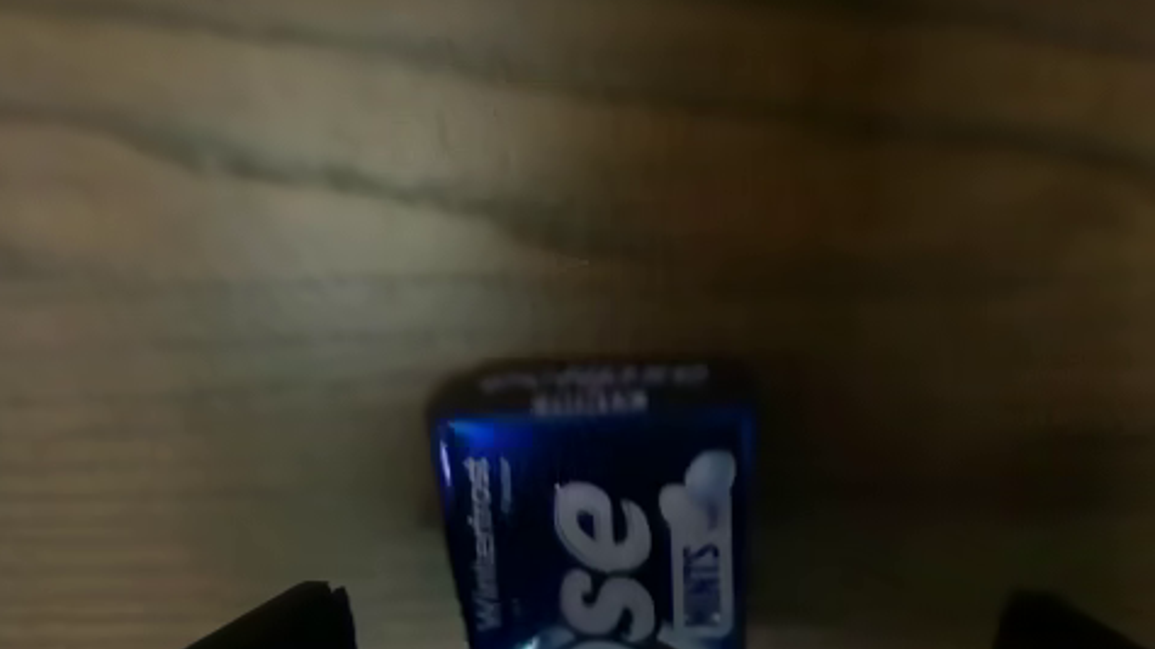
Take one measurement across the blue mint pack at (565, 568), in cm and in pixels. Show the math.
Actual size ≈ 3.3 cm
Endpoints: (453, 568), (742, 568)
Apparent size = 742 - 453 = 289 px
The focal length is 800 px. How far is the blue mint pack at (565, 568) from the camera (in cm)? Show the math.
Depth = focal length * actual size / apparent size = 800 * 3.3 / 289 = 9.1 cm
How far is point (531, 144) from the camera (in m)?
0.101
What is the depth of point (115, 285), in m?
0.103
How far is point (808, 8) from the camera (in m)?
0.098
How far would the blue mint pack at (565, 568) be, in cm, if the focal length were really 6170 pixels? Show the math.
Depth = focal length * actual size / apparent size = 6170 * 3.3 / 289 = 70.5 cm
